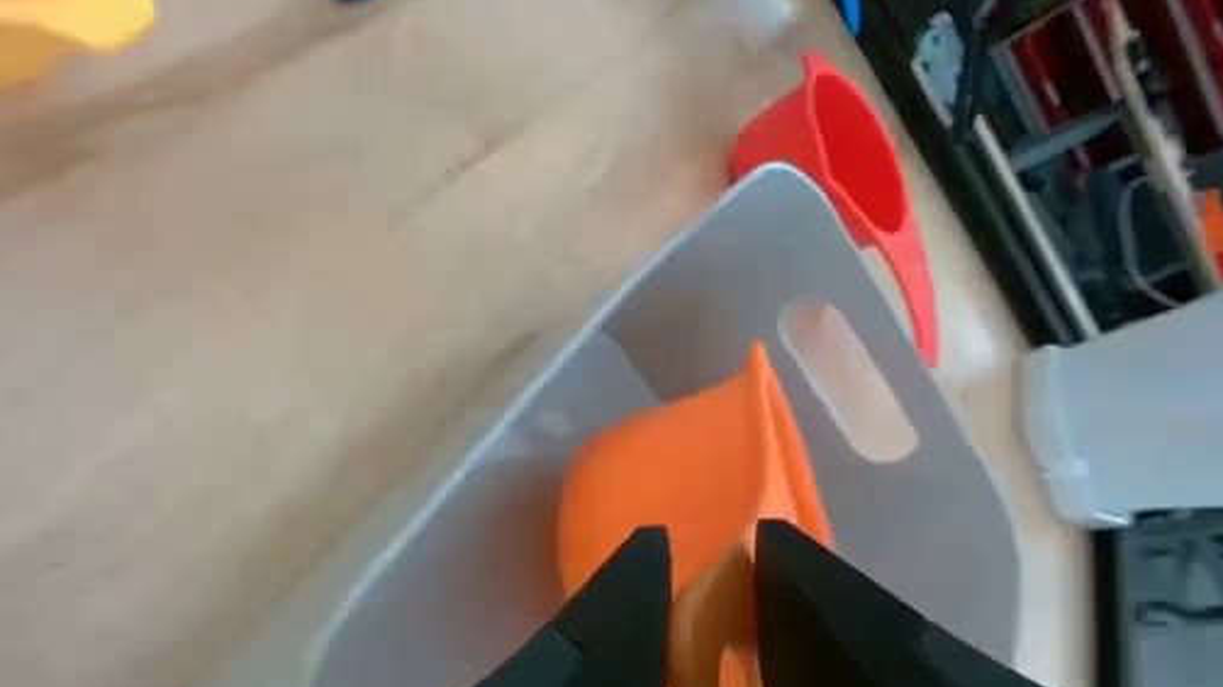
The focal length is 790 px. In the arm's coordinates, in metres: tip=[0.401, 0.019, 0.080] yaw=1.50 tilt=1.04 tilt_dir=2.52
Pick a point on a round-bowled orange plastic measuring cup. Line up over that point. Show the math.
Round-bowled orange plastic measuring cup: pixel (695, 468)
Going straight down, the gripper lands at: (397, 646)
Offset right in the image ~ 0.017 m
Offset up in the image ~ 0.023 m
Image right, in the arm's axes = (cos(yaw), sin(yaw)) = (cos(1.50), sin(1.50)) = (0.071, 0.997)
Image up, in the arm's axes = (-sin(yaw), cos(yaw)) = (-0.997, 0.071)
Move = offset right * image right + offset up * image up = 0.017 * (0.071, 0.997) + 0.023 * (-0.997, 0.071) = (-0.022, 0.019) m
New position = tip + move = (0.401, 0.019) + (-0.022, 0.019) = (0.379, 0.038) m
Length of the move = sqrt((-0.022)**2 + 0.019**2) = 0.029 m
Lined up before the move (within 0.02 m)? 0.029 >= 0.02, so no
